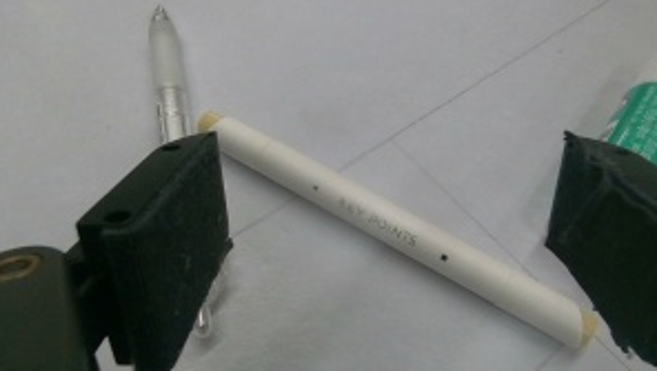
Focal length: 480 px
**Question:** I'd like to know which is nearer the camera: point (271, 25) or point (398, 289).
**Answer:** point (398, 289)

**Question:** distance camera point (311, 234)
[centimeters] Leave out the unit.
**Answer:** 16

**Question:** What distance separates point (542, 309) from point (271, 25), in centimeters? Leave out the unit.
**Answer:** 16

**Question:** Camera-wise, point (265, 196) or point (542, 309), which is closer?
**Answer:** point (542, 309)

